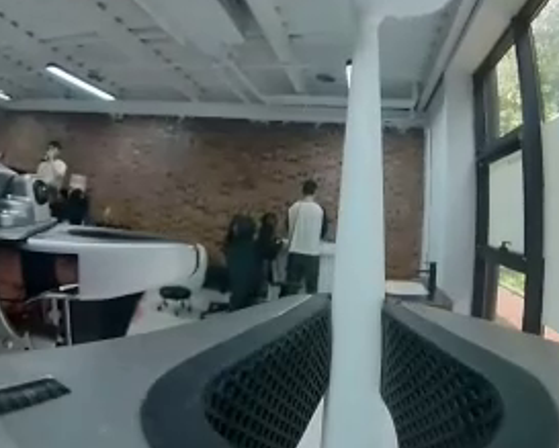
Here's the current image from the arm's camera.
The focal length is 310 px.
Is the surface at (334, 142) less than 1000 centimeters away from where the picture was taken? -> Yep.
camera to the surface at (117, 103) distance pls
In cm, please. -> About 624.8 centimeters.
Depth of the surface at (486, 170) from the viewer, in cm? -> About 274.5 centimeters.
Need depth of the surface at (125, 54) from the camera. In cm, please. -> About 432.5 centimeters.
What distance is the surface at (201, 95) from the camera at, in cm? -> About 562.8 centimeters.
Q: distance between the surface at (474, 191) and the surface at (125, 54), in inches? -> About 209.6 inches.
